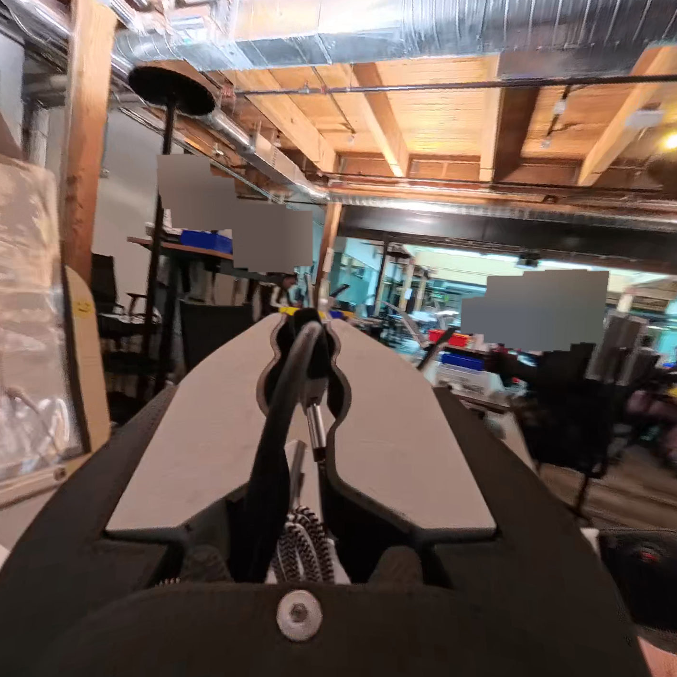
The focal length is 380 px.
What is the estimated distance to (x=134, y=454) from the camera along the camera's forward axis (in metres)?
0.07

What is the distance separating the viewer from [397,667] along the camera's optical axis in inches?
1.77

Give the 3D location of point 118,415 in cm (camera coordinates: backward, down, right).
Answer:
(-231.2, 49.4, -140.9)

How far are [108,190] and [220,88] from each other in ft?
6.50

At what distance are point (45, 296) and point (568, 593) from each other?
0.47 meters

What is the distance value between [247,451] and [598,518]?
3142 mm

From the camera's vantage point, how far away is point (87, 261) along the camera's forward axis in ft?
8.89

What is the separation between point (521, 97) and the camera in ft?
13.75

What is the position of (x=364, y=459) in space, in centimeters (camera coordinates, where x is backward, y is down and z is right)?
(-7.6, 2.4, 0.4)

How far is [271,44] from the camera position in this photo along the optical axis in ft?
8.33

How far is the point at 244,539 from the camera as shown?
0.07 meters

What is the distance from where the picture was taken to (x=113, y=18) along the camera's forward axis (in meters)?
2.54

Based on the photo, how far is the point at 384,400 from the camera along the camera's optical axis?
0.298 feet

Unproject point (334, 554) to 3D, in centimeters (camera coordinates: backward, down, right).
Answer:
(-36.0, 20.6, -0.7)

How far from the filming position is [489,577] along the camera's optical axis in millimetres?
58

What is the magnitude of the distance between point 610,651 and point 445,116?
564.6cm
